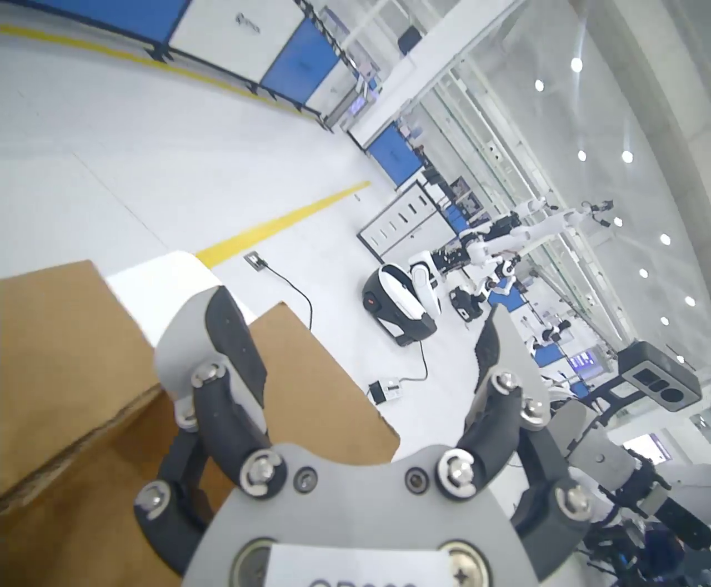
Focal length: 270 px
the table near (173, 267) depth from viewpoint ... 45 centimetres.
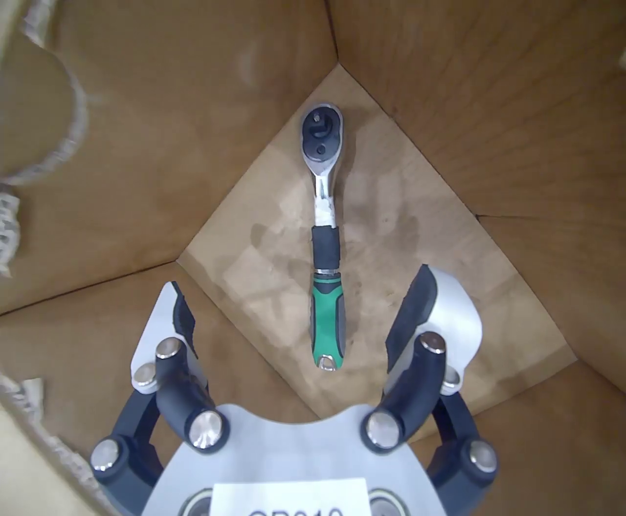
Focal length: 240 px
the ratchet wrench near (325, 245) depth from viewpoint ... 18 centimetres.
